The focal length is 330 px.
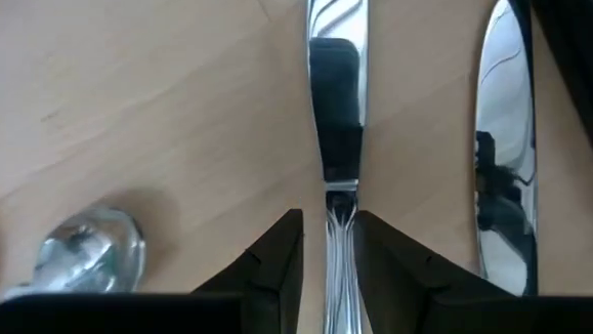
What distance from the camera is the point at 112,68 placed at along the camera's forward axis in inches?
5.08

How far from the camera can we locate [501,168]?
0.121 m

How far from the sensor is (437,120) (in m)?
0.129

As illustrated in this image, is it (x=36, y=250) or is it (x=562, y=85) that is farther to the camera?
(x=36, y=250)

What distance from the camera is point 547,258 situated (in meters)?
0.130

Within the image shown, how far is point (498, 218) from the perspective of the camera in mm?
124

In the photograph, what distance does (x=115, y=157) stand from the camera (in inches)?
5.33

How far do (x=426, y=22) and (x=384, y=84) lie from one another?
1.07 inches

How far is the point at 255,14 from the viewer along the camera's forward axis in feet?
0.406

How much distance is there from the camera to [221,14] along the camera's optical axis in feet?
0.407

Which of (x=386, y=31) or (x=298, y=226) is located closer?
(x=298, y=226)

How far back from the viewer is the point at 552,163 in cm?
12.4

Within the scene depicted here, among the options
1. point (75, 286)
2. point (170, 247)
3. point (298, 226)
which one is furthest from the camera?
point (170, 247)

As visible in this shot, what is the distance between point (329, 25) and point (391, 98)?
3.6 centimetres

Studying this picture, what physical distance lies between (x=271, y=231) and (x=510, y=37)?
0.104 meters

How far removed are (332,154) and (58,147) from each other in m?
0.111

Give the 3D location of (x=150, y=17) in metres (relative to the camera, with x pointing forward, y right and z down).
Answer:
(0.125, -0.055, -0.056)

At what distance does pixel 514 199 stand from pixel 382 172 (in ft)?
0.160

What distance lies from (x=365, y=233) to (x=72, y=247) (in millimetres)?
102

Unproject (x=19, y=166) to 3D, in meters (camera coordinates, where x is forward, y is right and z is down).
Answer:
(0.136, -0.113, 0.000)

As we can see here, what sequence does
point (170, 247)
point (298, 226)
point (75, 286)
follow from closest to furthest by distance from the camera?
point (298, 226) → point (75, 286) → point (170, 247)

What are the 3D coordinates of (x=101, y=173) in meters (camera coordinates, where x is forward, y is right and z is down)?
(0.137, -0.080, 0.003)
